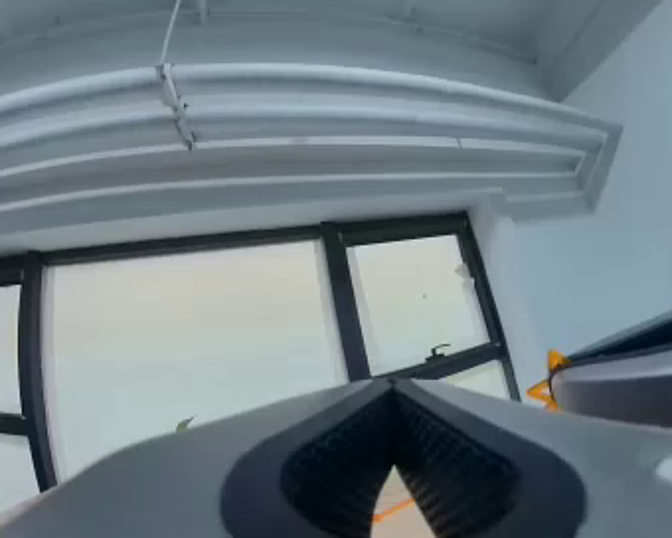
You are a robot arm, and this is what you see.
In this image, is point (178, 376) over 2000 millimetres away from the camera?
Nope

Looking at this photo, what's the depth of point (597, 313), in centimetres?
143.3 centimetres

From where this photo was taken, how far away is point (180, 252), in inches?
57.6 inches

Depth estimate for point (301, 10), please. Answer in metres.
1.495 metres

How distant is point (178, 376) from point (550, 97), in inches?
121.6 inches

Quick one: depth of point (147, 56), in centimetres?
126.6 centimetres

